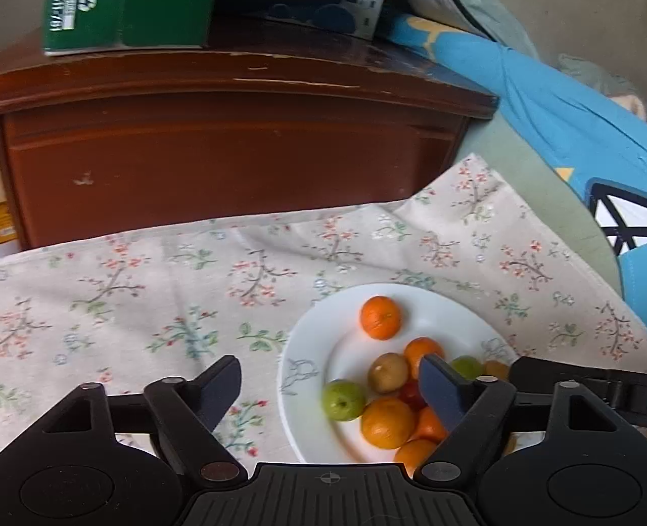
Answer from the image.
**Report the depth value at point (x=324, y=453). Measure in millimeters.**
~200 mm

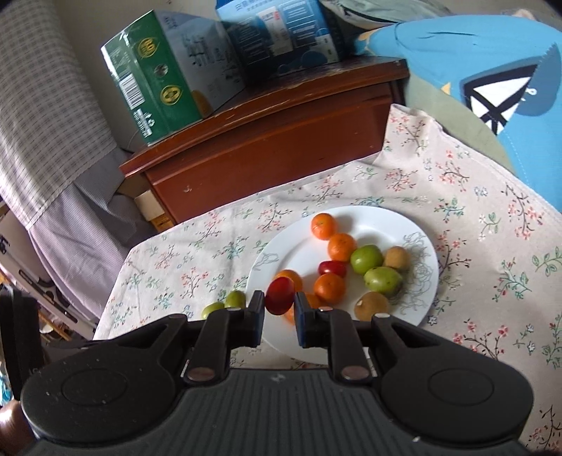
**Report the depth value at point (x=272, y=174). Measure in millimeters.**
~422 mm

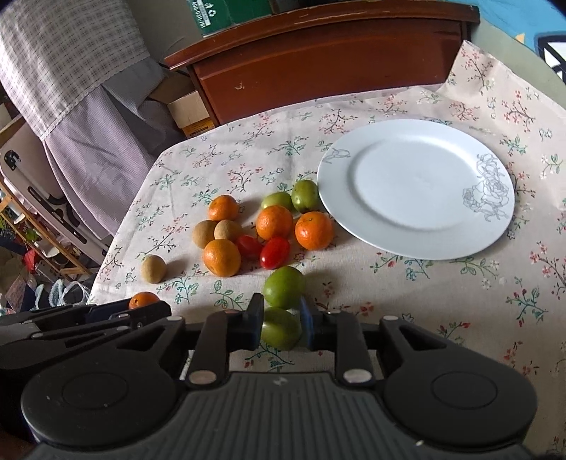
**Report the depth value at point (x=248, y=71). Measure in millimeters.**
~343 mm

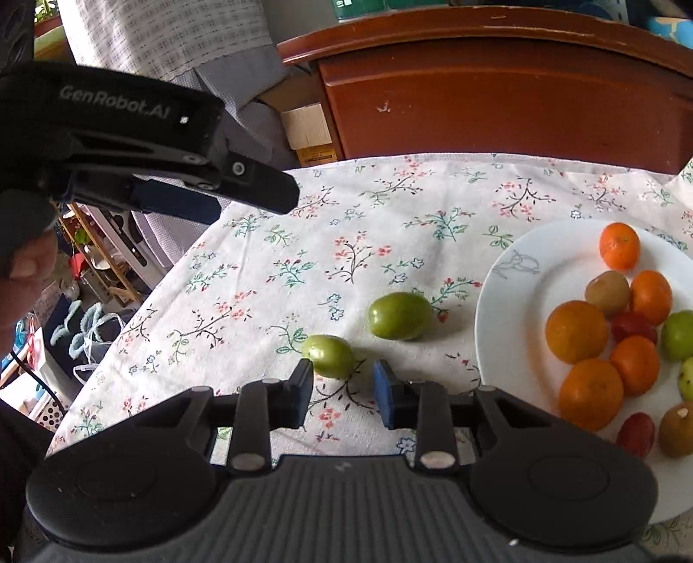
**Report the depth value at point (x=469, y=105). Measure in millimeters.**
~254 mm

